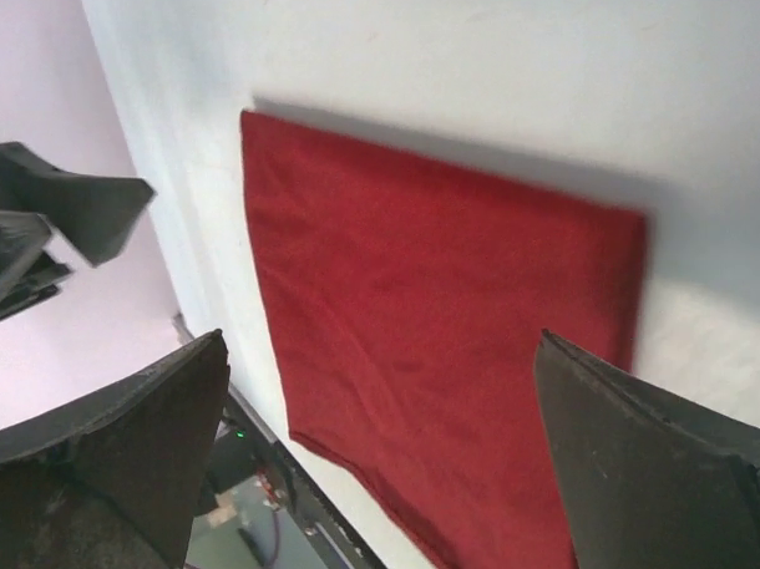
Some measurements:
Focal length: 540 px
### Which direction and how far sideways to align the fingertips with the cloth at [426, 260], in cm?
1.9cm to the right or so.

